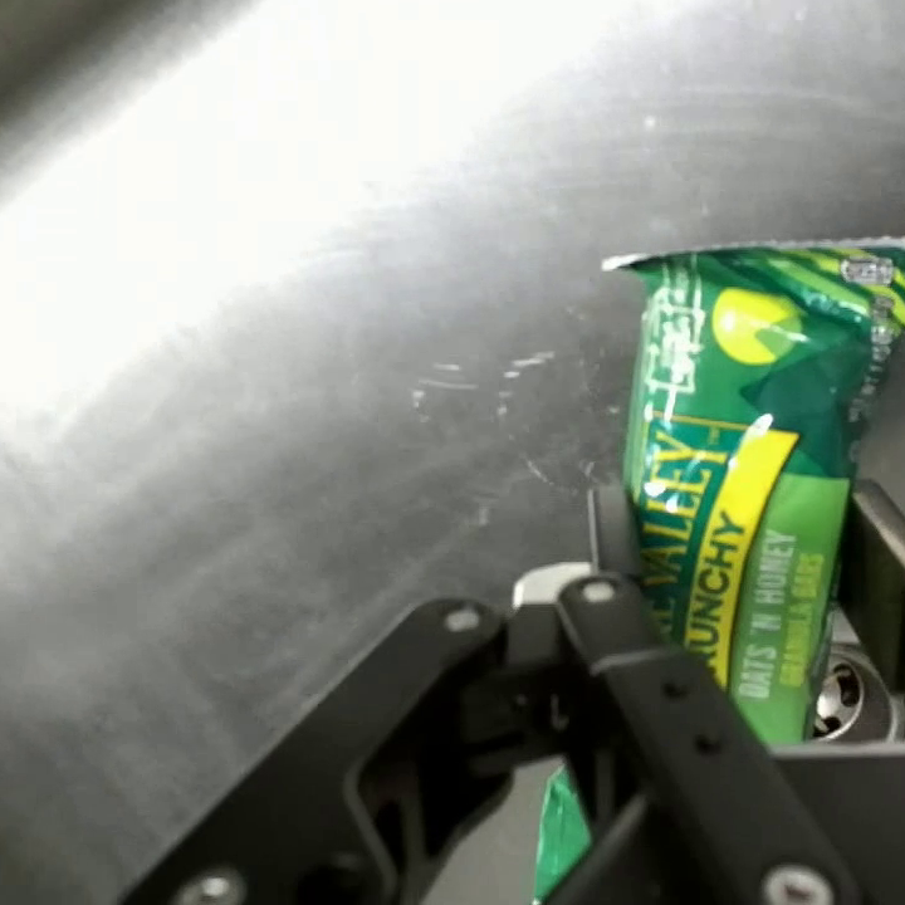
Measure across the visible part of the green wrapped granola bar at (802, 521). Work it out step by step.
Physical span ≈ 7.6 cm
Endpoints: (778, 245), (818, 692)
Apparent span = √((818 - 778)² + (692 - 245)²) = 449 px
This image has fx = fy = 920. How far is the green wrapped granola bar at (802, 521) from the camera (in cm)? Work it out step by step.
Depth = focal length · physical span / apparent span = 920 · 7.6 / 449 = 15.6 cm
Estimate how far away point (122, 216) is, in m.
0.210
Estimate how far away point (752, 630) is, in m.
0.154
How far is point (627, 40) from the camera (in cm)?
19.5
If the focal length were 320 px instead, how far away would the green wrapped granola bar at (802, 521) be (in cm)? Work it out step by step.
Depth = focal length · physical span / apparent span = 320 · 7.6 / 449 = 5.4 cm
